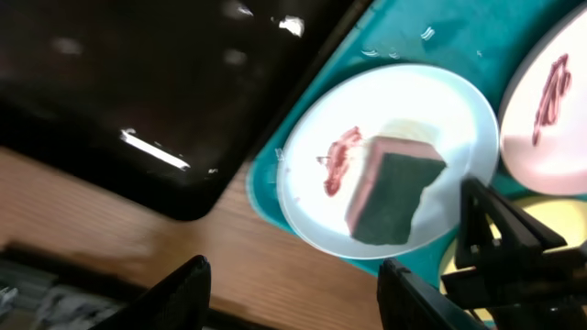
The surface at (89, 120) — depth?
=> 21.9 cm
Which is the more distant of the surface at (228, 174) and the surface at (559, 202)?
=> the surface at (559, 202)
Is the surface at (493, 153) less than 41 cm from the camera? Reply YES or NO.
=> YES
